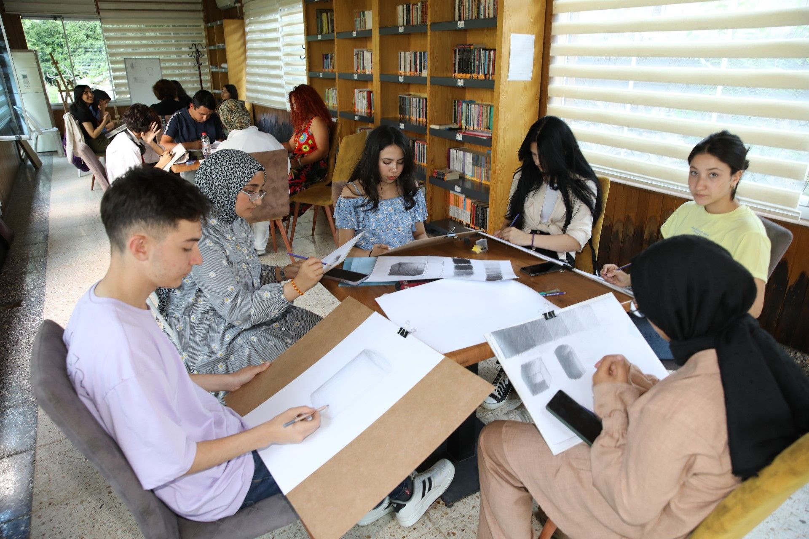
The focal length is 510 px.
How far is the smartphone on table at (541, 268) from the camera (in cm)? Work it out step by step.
Opposite edges: (523, 272), (558, 264)
True size across the view ≈ 12.8 cm
Size in the image = √((558 − 523)² + (272 − 264)²) = 36 px
Depth = focal length × true size ÷ size in the image = 510 × 12.8 ÷ 36 = 181.3 cm
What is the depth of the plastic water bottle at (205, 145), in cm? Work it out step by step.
Opposite edges: (203, 132), (206, 158)
True size across the view ≈ 24.9 cm
Size in the image = √((206 − 203)² + (158 − 132)²) = 26 px
Depth = focal length × true size ÷ size in the image = 510 × 24.9 ÷ 26 = 488.4 cm
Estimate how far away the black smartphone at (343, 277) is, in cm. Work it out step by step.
Opposite edges: (325, 272), (363, 280)
True size across the view ≈ 13.9 cm
Size in the image = √((363 − 325)² + (280 − 272)²) = 39 px
Depth = focal length × true size ÷ size in the image = 510 × 13.9 ÷ 39 = 181.8 cm
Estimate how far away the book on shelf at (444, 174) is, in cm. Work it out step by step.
Opposite edges: (433, 170), (459, 177)
True size across the view ≈ 22.2 cm
Size in the image = √((459 − 433)² + (177 − 170)²) = 27 px
Depth = focal length × true size ÷ size in the image = 510 × 22.2 ÷ 27 = 419.3 cm
